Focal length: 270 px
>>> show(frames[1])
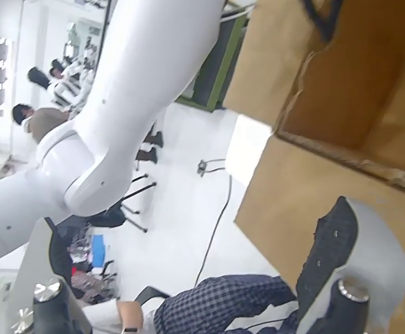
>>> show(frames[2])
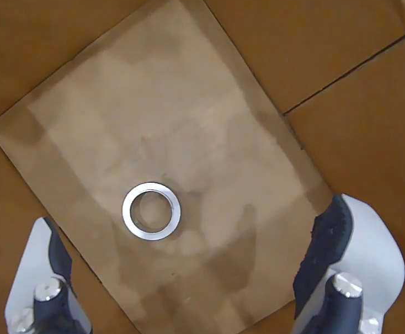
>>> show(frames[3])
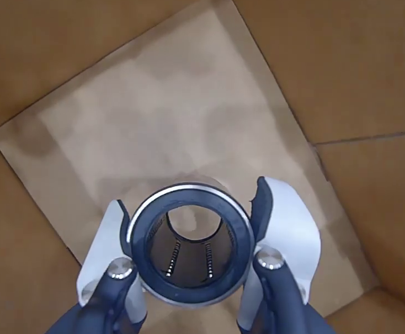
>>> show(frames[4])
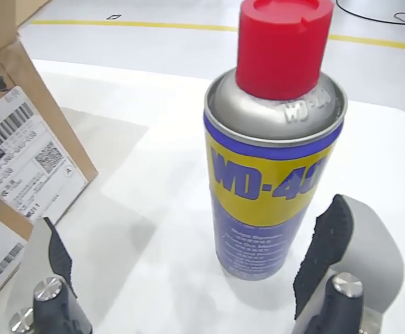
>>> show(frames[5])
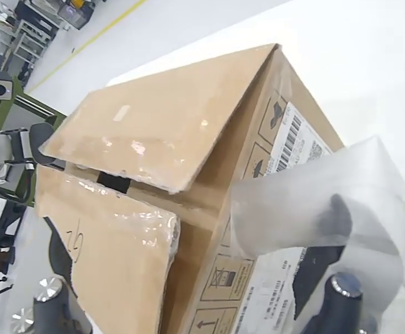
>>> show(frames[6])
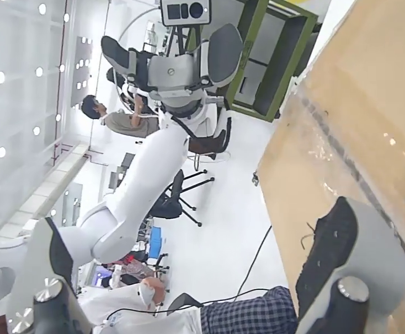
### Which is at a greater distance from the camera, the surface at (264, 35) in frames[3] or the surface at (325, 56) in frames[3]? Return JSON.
{"value": "surface at (264, 35) in frames[3]"}

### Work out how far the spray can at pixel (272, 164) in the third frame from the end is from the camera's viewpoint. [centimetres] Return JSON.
{"value_cm": 11.4}

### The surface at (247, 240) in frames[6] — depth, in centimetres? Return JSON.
{"value_cm": 187.7}

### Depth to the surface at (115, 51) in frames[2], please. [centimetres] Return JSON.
{"value_cm": 22.8}

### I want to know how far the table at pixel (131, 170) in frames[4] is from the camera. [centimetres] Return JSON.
{"value_cm": 32.0}

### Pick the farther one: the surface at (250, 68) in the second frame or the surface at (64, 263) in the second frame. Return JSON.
{"value": "surface at (250, 68) in the second frame"}

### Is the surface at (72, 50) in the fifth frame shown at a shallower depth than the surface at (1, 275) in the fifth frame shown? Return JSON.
{"value": false}

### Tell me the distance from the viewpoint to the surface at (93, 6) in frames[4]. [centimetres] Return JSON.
{"value_cm": 313.5}

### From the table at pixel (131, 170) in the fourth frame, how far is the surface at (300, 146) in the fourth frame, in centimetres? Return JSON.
{"value_cm": 24.8}

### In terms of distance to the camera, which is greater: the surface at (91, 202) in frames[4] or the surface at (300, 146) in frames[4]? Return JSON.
{"value": "surface at (91, 202) in frames[4]"}

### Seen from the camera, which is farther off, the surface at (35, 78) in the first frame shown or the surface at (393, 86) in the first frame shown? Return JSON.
{"value": "surface at (35, 78) in the first frame shown"}

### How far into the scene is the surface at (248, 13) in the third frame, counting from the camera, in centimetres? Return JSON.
{"value_cm": 20.0}

